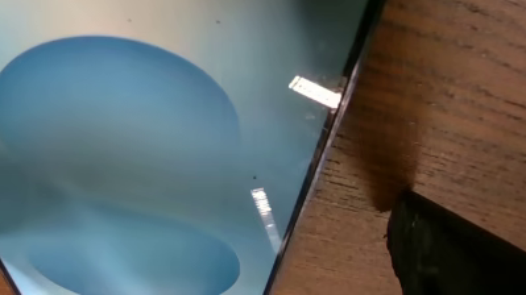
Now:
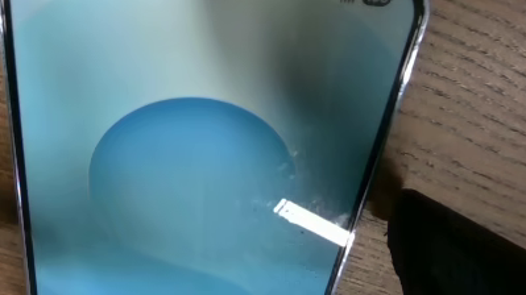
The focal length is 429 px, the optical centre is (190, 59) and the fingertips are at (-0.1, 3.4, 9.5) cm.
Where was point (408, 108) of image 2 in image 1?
[427, 29]
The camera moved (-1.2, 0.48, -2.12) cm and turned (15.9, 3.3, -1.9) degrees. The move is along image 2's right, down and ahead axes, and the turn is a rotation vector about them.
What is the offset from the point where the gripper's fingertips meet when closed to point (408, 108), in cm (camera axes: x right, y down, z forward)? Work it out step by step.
In image 1: (427, 29)
Lens distortion: small
With the camera's turn undone = (427, 29) rotated by (-15.9, -3.3, 1.9) degrees = (399, 156)
Shift in y = 156 - 108 = 48 px
Pixels from centre = 156 - 59 = 97 px
Depth = (focal length * move down - pixels from centre * move ahead) / shift = (429 * 0.48 - 97 * (-2.12)) / 48 = (205.92 - (-205.64)) / 48 = 411.56 / 48 = 8.6 cm
Right of the camera = (x - centre x) * depth / focal length = (408 - 190) * 8.6 / 429 = 4.4 cm
Down from the camera = (y - centre y) * depth / focal length = (108 - 59) * 8.6 / 429 = 1.0 cm
Offset = (right, down, depth) - fingertips = (4.4, 1.0, 8.6) - (-0.1, 3.4, 9.5) = (4.5, -2.4, -0.9) cm
Is that point where the fingertips would close? no
